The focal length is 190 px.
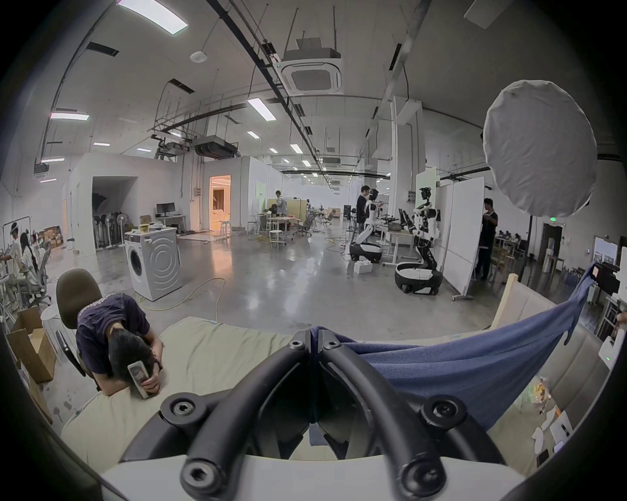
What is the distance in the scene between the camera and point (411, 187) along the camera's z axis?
16.312 ft

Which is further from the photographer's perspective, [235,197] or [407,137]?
[235,197]

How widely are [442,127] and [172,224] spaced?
34.365 feet

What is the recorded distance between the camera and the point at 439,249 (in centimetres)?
315.8

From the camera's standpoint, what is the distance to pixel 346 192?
6557 mm

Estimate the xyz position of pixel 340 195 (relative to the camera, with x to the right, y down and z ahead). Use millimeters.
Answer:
(996, -2055, 6593)

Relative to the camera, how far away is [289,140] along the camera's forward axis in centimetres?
640.6

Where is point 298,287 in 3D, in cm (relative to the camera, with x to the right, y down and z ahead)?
(-22.4, 52.5, 268.7)

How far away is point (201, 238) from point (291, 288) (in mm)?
4513

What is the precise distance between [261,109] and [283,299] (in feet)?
13.46

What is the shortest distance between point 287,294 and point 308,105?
6304mm

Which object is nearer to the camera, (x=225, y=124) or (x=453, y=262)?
(x=453, y=262)

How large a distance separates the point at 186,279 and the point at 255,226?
4243 millimetres

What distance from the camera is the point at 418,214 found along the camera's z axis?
7.556ft

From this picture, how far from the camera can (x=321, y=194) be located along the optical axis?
263.11 inches

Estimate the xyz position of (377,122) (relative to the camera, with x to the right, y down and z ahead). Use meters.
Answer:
(2.257, -4.520, 5.271)

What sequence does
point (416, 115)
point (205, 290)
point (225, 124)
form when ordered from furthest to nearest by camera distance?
point (225, 124)
point (416, 115)
point (205, 290)

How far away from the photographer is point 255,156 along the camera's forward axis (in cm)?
676.6

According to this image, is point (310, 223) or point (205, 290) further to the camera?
point (310, 223)

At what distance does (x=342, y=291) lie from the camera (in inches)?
100.64

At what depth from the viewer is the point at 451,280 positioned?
2.57 metres

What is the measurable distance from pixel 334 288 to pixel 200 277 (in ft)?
7.19

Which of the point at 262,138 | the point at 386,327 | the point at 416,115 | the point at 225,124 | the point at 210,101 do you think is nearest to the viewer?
the point at 386,327
